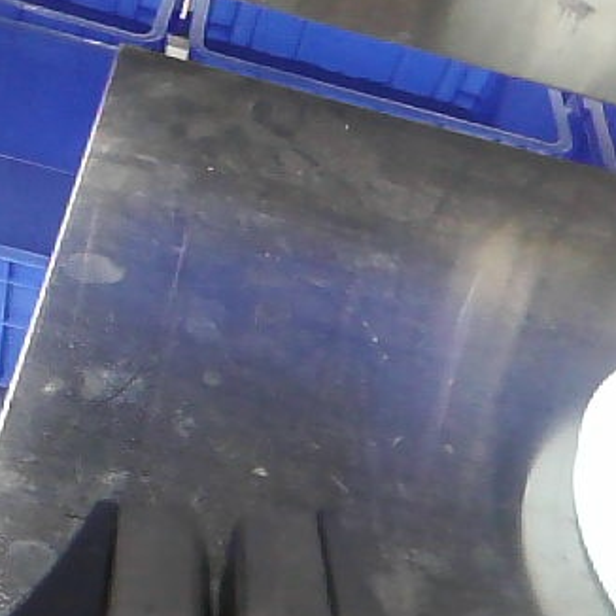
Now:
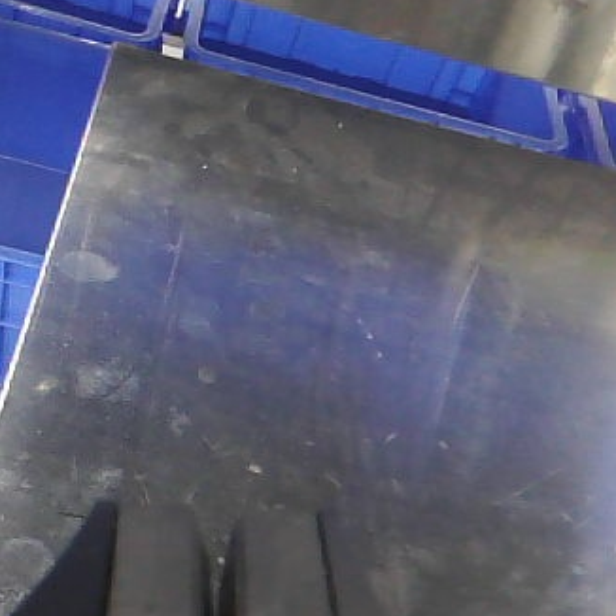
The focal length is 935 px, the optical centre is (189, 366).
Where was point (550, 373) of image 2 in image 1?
[556, 376]
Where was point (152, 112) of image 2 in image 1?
[157, 113]
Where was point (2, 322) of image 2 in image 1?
[6, 322]
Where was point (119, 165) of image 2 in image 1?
[126, 166]
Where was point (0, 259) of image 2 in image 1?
[5, 260]
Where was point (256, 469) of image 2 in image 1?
[261, 472]
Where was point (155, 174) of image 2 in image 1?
[161, 176]
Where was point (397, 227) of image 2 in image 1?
[403, 230]
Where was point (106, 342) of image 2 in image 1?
[112, 344]
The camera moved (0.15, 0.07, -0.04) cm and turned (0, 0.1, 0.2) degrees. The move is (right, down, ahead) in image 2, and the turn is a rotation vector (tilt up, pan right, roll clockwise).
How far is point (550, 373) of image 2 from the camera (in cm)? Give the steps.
Same point in image 1: (556, 376)
Lens distortion: small
Without the rotation = (556, 376) rotated by (0, -0.1, -0.2) degrees = (554, 375)
Disparity in x = 554 - 550 = 4 px, too small to triangulate
Depth by eye: about 40.6 cm
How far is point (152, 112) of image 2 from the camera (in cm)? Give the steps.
Same point in image 1: (157, 113)
Lens distortion: small
Without the rotation = (157, 113) rotated by (0, -0.1, -0.2) degrees = (154, 113)
Disparity in x = 154 - 152 = 2 px, too small to triangulate
Depth by eye: about 46.7 cm
